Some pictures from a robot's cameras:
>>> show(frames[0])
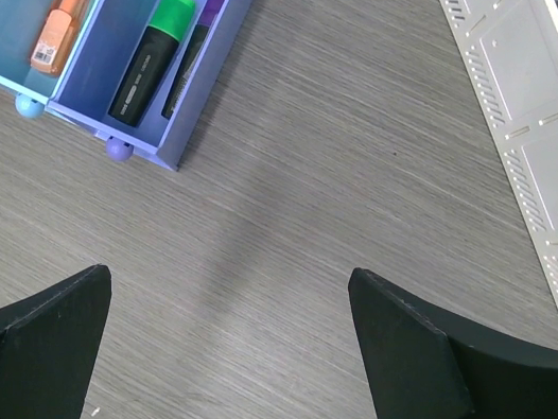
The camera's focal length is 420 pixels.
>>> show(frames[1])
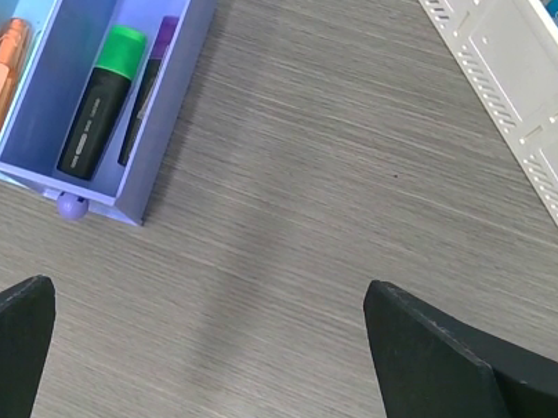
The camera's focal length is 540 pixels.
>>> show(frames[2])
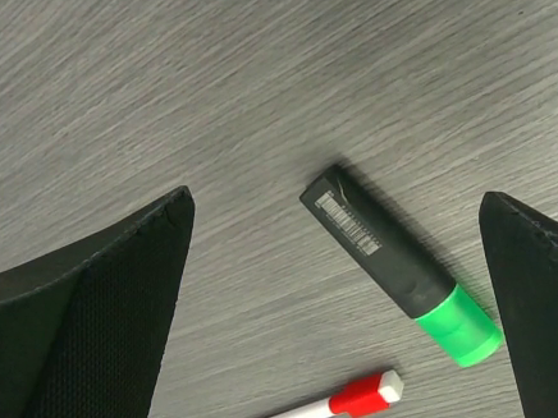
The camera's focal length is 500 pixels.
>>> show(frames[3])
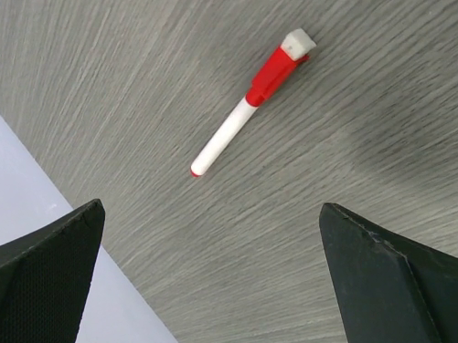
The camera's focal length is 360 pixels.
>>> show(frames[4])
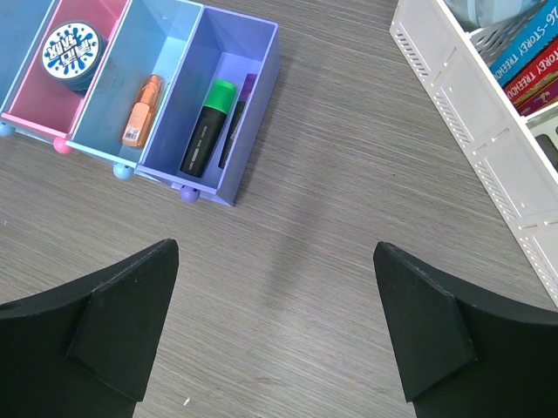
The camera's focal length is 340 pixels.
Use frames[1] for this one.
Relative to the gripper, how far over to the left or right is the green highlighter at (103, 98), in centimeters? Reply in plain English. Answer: It comes to 7.1 centimeters to the left.
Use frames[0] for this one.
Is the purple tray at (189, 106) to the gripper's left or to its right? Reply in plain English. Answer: I'd say left.
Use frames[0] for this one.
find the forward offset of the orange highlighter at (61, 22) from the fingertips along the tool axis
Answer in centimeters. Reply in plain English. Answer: About 23.6 centimeters, forward only.
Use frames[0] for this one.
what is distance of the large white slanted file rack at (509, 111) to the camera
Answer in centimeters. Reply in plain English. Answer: I'd say 28.2 centimeters.
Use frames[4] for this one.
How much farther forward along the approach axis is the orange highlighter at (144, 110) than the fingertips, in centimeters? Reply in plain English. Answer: I'd say 22.4 centimeters.
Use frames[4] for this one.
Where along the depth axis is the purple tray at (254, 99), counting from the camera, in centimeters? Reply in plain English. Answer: Looks like 31.0 centimeters.
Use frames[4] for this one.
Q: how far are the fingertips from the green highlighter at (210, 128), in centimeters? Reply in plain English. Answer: 23.7 centimeters.
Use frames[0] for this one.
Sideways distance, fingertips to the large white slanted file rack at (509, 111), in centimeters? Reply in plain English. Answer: It comes to 19.0 centimeters to the right.
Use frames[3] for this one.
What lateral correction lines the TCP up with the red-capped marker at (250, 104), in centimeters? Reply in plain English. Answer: 1.7 centimeters to the right to line up with the red-capped marker at (250, 104).
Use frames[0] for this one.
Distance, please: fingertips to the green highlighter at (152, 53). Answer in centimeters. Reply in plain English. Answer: 22.3 centimeters from the fingertips.
